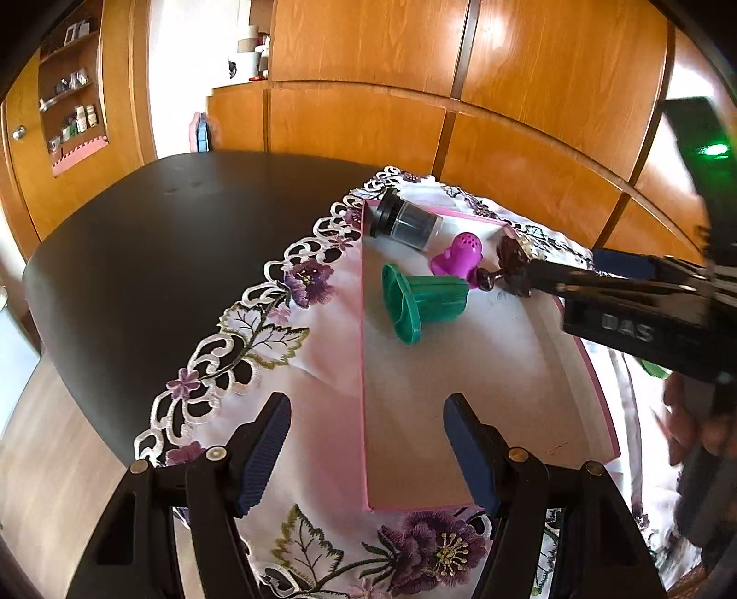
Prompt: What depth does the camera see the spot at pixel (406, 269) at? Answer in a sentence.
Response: I'd estimate 269mm.

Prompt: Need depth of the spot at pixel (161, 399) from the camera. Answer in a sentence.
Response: It's 159mm away.

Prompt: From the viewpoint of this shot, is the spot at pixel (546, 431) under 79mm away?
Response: No.

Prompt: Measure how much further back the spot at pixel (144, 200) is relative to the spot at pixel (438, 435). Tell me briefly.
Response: 198mm farther.

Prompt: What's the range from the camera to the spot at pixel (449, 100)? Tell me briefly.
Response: 371mm or so.

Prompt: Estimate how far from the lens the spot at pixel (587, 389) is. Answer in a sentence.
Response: I'd say 175mm.

